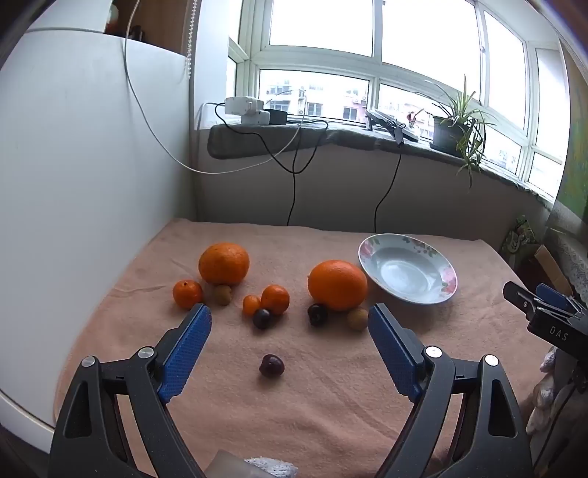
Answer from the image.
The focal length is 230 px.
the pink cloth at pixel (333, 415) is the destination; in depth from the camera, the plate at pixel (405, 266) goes closer
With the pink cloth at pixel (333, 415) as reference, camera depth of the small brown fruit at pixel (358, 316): farther.
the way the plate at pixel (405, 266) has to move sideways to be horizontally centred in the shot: left.
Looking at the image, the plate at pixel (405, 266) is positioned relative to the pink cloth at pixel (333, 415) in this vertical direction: up.
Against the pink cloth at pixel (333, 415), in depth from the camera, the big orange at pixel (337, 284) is farther.
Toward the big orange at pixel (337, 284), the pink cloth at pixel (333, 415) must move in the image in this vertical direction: up.
